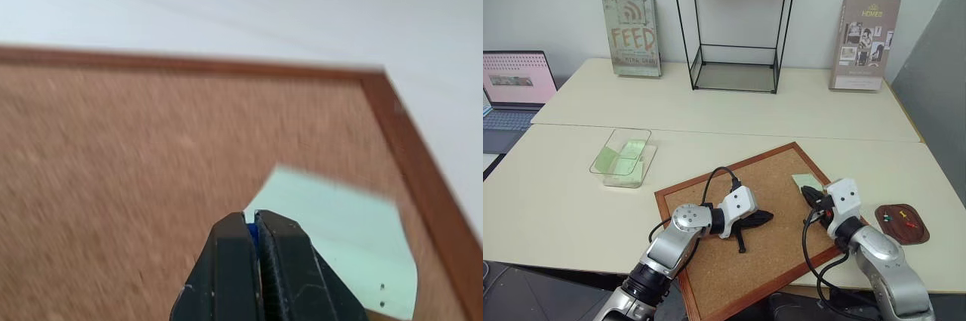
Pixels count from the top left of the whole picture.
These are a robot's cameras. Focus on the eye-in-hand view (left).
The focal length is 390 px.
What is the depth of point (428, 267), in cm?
13.8
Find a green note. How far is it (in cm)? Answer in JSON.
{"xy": [344, 240], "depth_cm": 13.4}
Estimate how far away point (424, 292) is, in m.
0.130
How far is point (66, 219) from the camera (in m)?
0.142
